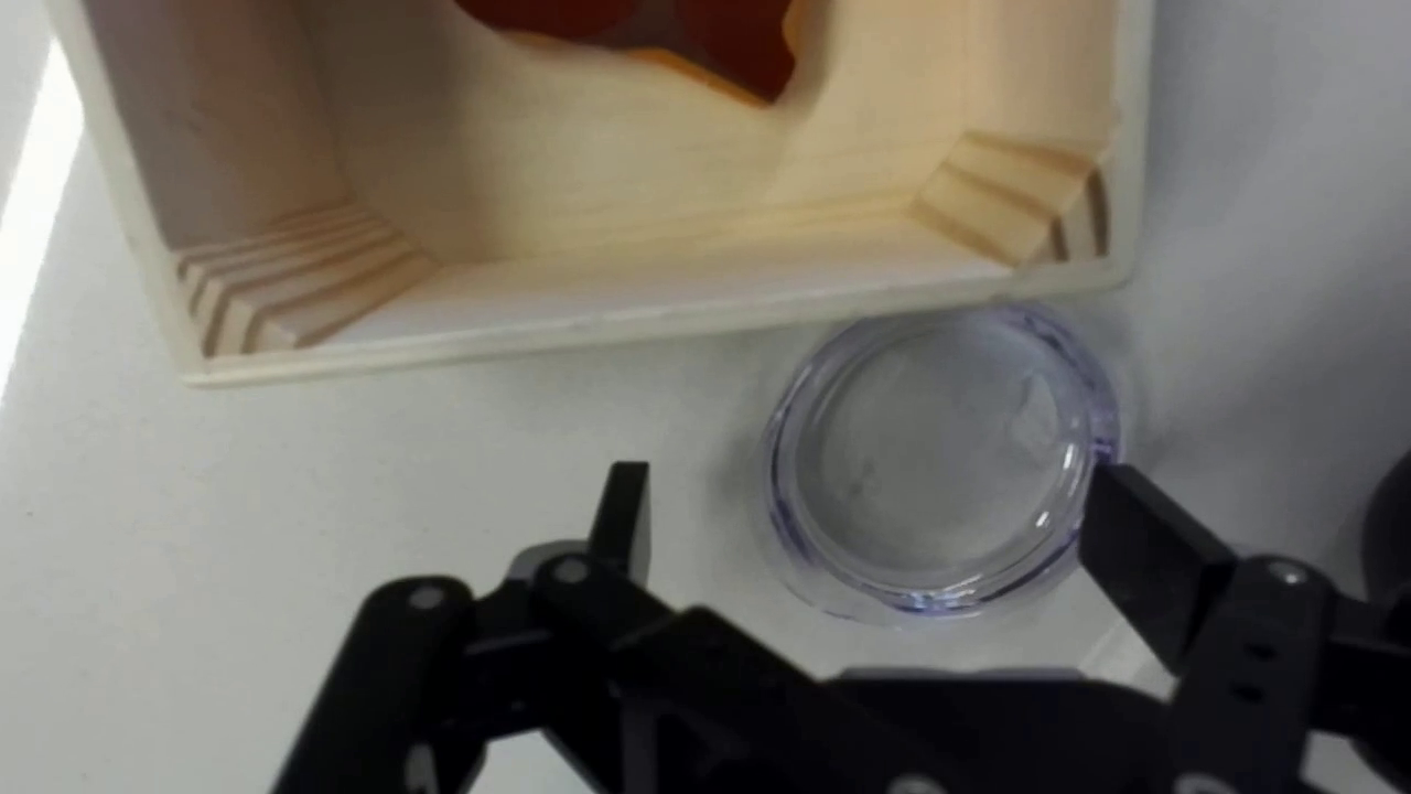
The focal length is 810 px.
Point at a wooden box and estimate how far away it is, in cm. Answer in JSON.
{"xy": [419, 191], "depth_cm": 16.2}
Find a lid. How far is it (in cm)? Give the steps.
Pixel: (943, 431)
Edge pixels: (763, 482), (1119, 447)
Apparent span = sqrt((1119 - 763)^2 + (482 - 447)^2) = 358 px
Physical span: about 8.2 cm
Depth = focal length * physical span / apparent span = 810 * 8.2 / 358 = 18.6 cm
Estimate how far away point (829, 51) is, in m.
0.155
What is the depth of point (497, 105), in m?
0.157
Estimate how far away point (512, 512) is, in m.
0.190
